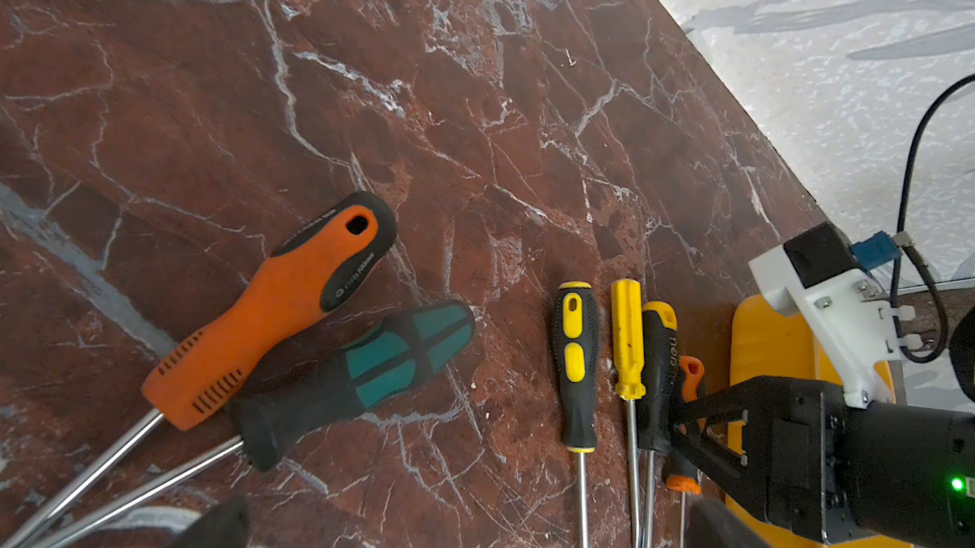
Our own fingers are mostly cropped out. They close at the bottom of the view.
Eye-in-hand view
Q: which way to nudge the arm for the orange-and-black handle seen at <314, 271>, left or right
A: left
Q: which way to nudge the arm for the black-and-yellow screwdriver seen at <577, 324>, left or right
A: right
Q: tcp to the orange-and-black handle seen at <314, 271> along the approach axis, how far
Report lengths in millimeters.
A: ~79 mm
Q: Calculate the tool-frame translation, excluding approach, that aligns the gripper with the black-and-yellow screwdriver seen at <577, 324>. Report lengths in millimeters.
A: 60 mm to the right and 47 mm down
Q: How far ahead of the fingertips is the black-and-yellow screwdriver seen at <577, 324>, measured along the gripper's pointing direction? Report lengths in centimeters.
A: ~14.1 cm
